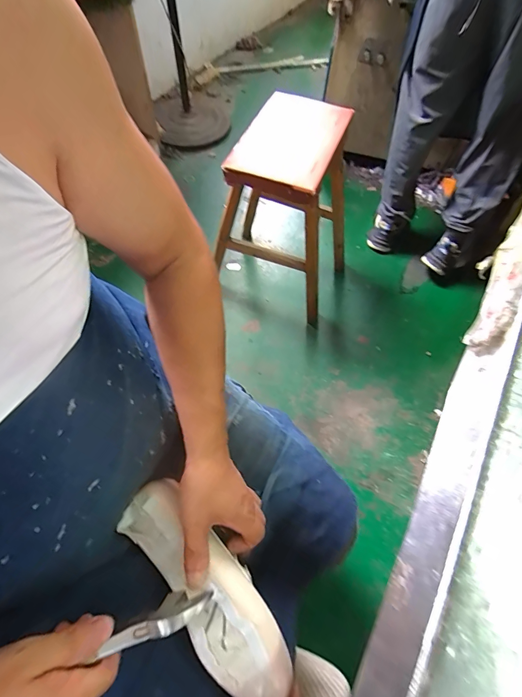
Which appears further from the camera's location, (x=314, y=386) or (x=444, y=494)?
(x=314, y=386)

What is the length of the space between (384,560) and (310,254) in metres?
0.806

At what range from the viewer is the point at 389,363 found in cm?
115.9

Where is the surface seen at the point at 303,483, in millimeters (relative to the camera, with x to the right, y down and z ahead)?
(58, 184, 484)

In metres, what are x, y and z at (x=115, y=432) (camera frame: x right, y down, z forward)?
(-0.130, 0.075, 0.318)

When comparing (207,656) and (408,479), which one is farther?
(408,479)

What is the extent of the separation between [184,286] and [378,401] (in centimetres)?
86.3

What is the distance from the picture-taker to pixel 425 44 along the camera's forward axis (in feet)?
3.074

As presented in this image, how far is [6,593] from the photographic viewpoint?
282mm

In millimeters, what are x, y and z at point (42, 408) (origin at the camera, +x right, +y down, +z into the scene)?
(-161, 44, 262)

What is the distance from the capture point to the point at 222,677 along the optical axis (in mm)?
341

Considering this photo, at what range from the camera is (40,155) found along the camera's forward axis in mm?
217

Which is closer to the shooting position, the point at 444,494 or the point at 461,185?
the point at 444,494

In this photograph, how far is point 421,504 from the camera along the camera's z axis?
324mm

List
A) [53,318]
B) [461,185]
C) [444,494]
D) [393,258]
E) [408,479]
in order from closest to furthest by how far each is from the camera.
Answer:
[53,318]
[444,494]
[408,479]
[461,185]
[393,258]

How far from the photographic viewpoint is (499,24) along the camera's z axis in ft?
2.562

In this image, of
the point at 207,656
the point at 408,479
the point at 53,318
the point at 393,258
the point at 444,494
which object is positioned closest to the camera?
the point at 53,318

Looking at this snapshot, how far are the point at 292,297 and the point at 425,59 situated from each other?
0.744m

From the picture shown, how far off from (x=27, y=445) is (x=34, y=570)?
0.115m

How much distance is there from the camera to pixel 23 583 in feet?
0.944

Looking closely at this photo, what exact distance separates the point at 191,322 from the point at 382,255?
47.28 inches

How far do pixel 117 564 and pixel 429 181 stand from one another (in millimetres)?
1848

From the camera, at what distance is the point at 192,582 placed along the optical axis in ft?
1.099
